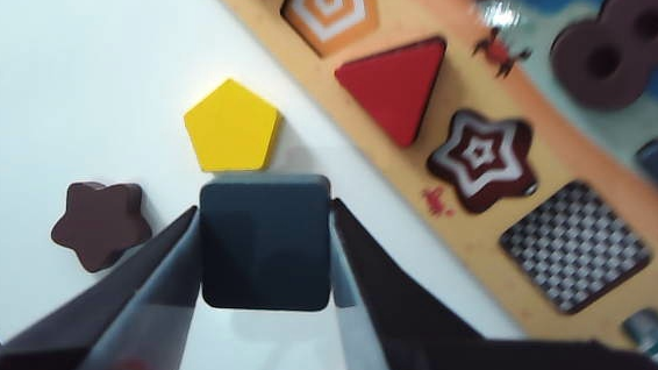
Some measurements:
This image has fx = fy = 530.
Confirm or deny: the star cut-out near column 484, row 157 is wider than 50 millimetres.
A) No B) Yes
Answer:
A
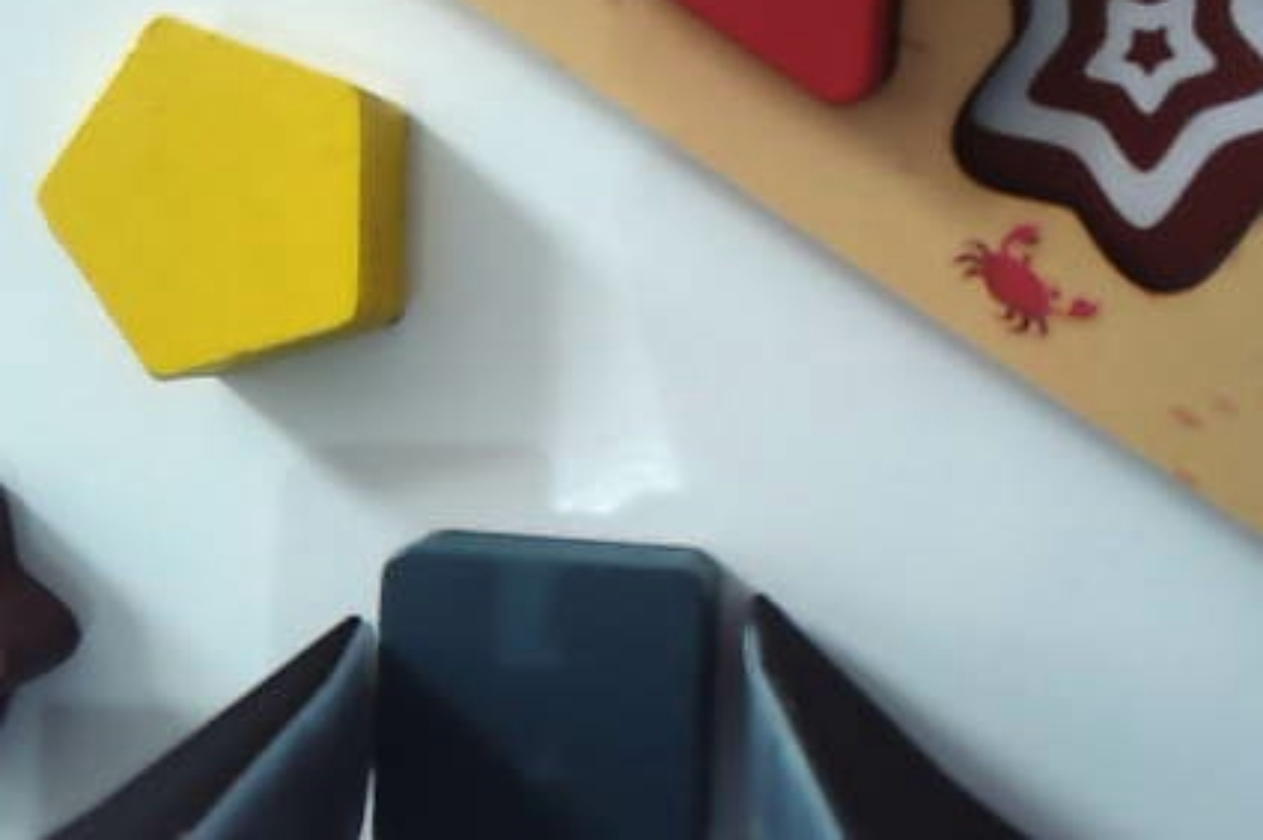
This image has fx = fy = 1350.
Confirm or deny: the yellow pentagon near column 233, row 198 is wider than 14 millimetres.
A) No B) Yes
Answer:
B
